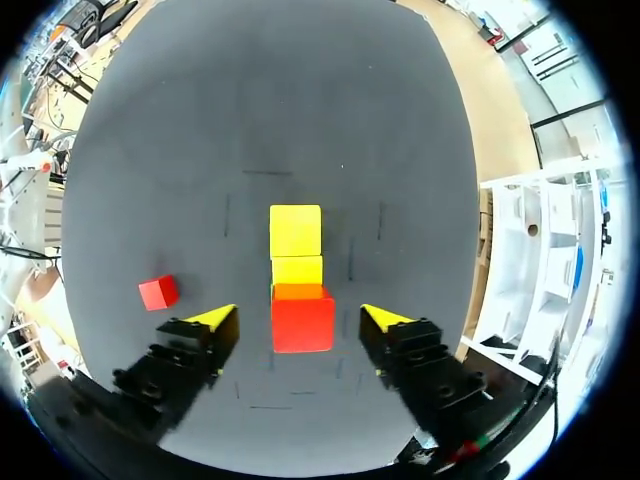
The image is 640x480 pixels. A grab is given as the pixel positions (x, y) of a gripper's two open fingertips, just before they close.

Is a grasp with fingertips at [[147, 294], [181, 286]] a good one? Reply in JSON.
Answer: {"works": true}

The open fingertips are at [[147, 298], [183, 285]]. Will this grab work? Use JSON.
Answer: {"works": true}

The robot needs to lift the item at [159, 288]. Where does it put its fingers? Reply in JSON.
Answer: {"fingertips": [[147, 270], [183, 306]]}

